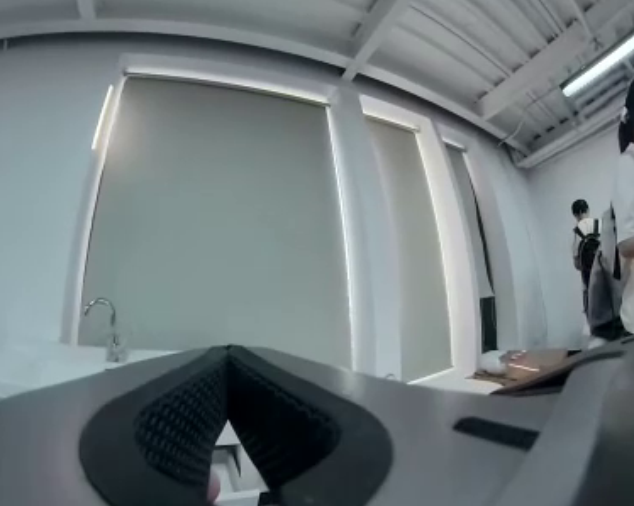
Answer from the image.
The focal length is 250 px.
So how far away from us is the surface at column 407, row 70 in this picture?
197.3 centimeters from the camera.
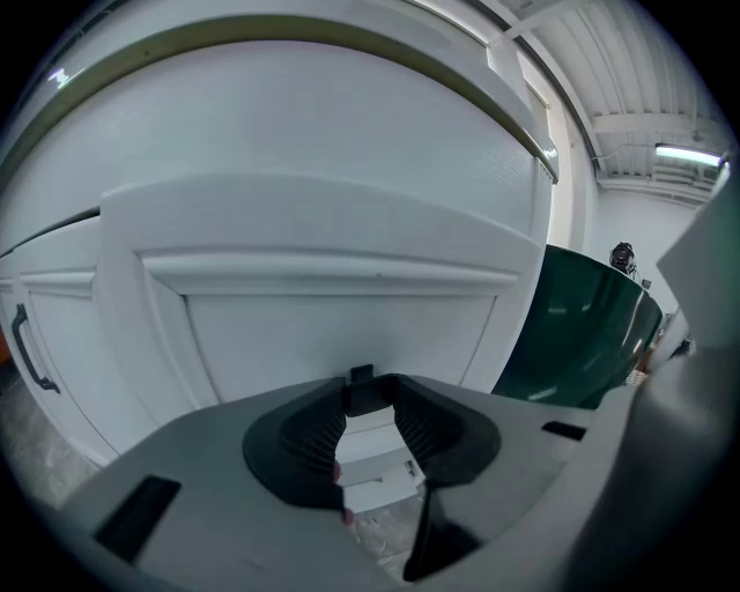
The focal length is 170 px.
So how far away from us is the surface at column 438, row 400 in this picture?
6.6 centimeters from the camera.
